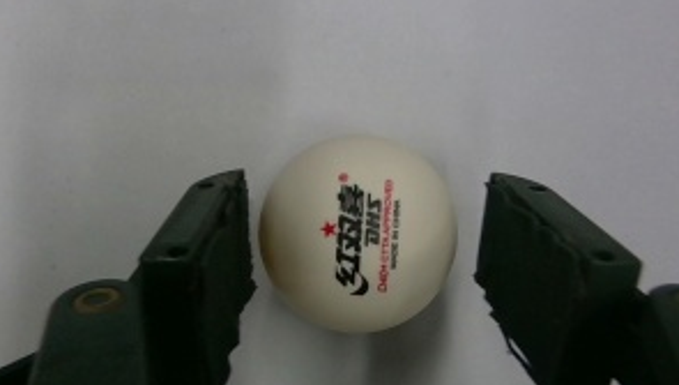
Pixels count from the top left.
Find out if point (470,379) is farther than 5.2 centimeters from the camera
Yes.

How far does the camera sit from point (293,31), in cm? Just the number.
12.9

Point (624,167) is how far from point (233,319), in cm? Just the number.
10.6

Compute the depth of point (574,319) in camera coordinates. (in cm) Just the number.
7.1

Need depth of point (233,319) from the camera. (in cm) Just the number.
8.5

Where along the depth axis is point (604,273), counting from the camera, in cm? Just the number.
6.8

